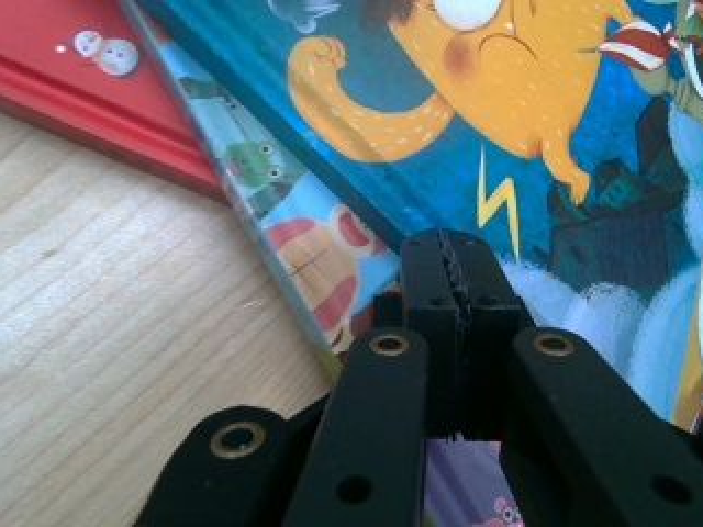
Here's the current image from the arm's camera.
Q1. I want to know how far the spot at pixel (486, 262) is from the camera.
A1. About 9.1 cm.

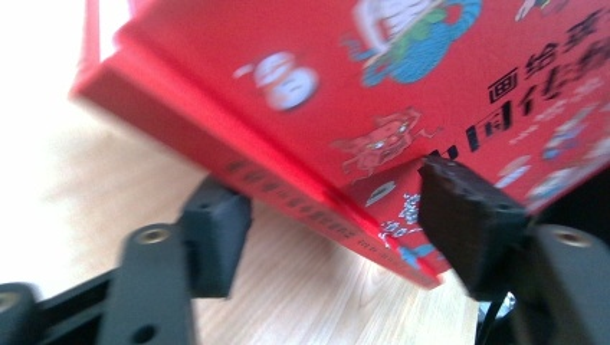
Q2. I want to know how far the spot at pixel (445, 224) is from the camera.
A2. About 9.4 cm.

